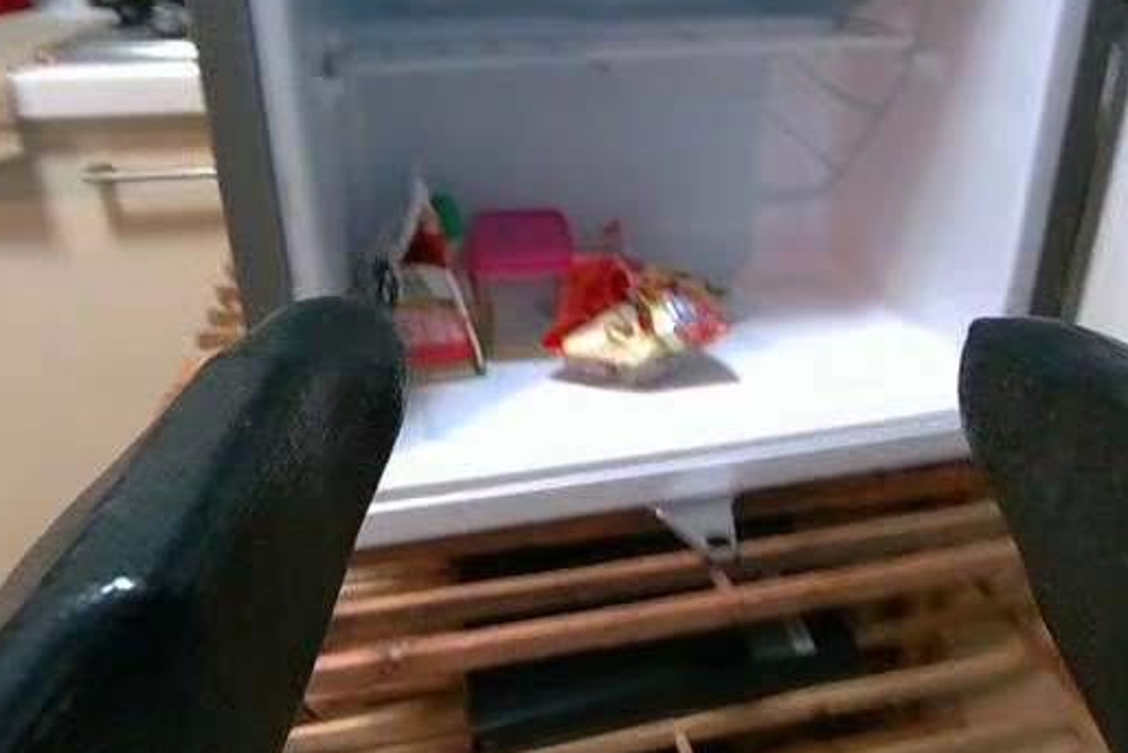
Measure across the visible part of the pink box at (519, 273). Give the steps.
Actual span ≈ 9.2 cm
Edge pixels: (516, 212), (525, 354)
Span in the image = √((525 − 516)² + (354 − 212)²) = 142 px
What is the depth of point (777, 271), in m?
0.656
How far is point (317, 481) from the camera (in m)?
0.076
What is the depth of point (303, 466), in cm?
7.3
